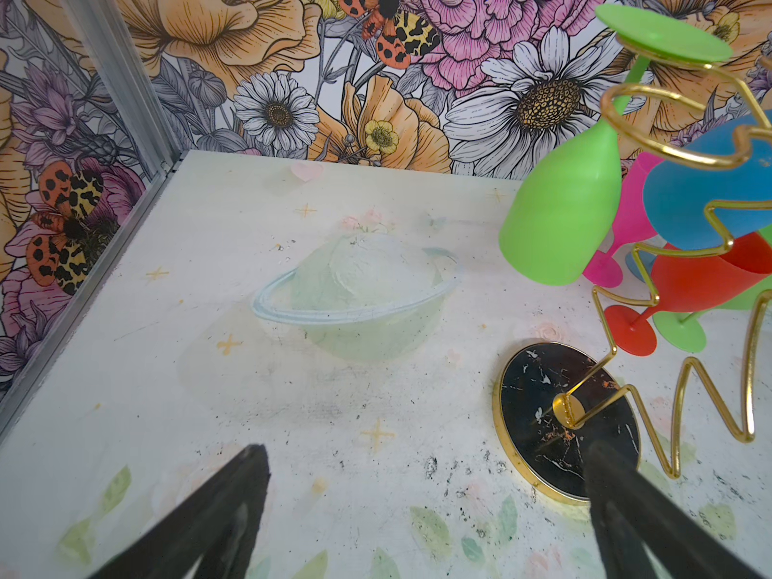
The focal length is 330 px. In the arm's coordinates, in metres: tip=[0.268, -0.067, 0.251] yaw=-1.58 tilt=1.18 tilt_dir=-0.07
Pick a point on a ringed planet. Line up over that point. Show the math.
Ringed planet: at (357, 296)
Spot straight below the gripper: (381, 542)
Error right in the image ≈ -0.051 m
Error up in the image ≈ 0.235 m
Image right, in the arm's axes = (cos(yaw), sin(yaw)) = (cos(-1.58), sin(-1.58)) = (-0.009, -1.000)
Image up, in the arm's axes = (-sin(yaw), cos(yaw)) = (1.000, -0.009)
Move = error right × image right + error up × image up = -0.051 × (-0.009, -1.000) + 0.235 × (1.000, -0.009) = (0.235, 0.049) m
New position = tip + move = (0.268, -0.067) + (0.235, 0.049) = (0.503, -0.018) m
Distance to move = √(0.235² + 0.049²) = 0.240 m
Lined up to begin with (within 0.02 m)? 0.240 ≥ 0.02, so no
